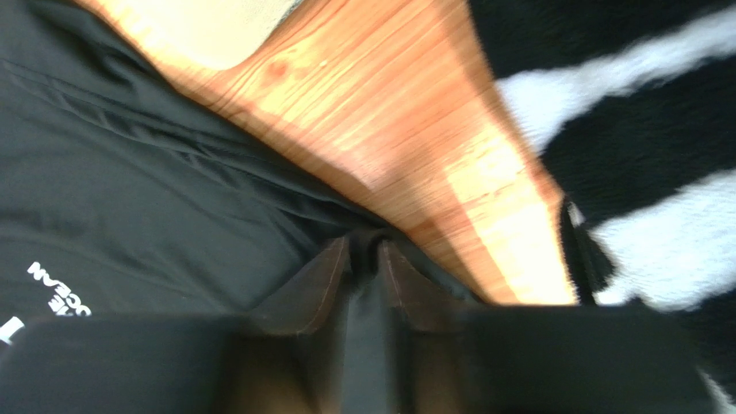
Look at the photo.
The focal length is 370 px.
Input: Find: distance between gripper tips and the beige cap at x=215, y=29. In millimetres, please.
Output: About 124mm.
